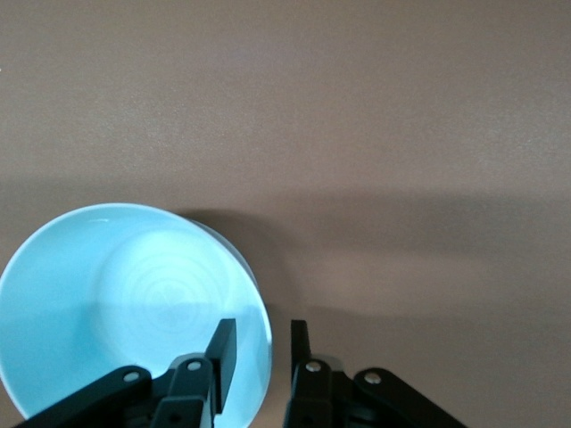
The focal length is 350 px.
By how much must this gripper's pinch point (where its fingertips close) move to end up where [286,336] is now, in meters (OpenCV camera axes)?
(0.010, 0.007, 0.026)

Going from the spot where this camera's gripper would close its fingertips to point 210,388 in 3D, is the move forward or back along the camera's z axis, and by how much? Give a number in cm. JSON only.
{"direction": "back", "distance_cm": 5.3}

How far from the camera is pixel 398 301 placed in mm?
183

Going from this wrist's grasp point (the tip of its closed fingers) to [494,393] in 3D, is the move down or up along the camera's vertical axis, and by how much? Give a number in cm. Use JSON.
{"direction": "down", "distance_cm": 3.7}

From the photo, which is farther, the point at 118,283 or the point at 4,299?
the point at 118,283

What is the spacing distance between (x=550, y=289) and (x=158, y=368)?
214 mm

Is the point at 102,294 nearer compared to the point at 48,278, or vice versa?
the point at 48,278

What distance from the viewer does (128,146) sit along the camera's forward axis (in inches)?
7.22

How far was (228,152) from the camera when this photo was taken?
18.0cm

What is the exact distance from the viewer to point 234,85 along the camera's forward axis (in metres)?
0.18

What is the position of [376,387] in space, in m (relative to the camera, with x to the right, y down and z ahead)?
(0.027, 0.053, 0.105)

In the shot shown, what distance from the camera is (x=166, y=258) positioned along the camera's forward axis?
184mm

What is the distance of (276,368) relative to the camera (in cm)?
19.4

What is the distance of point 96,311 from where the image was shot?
18.4 centimetres

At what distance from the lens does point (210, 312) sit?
18.7 centimetres

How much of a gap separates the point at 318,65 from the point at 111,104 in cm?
11.1

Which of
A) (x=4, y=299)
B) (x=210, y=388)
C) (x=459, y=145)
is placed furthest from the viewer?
(x=459, y=145)

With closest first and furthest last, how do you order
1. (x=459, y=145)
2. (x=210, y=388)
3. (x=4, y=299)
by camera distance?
(x=210, y=388), (x=4, y=299), (x=459, y=145)

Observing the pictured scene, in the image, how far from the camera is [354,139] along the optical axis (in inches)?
6.92

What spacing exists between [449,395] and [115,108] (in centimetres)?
23.8

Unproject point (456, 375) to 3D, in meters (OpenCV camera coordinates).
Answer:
(0.091, 0.087, 0.185)

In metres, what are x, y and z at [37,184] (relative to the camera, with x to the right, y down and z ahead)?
(-0.138, -0.017, 0.189)

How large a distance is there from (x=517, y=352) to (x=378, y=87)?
15.7cm

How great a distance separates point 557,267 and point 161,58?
0.23m

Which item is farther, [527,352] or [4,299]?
[527,352]

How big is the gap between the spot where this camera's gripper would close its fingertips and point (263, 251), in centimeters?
4.6

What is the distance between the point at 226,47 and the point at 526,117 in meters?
0.15
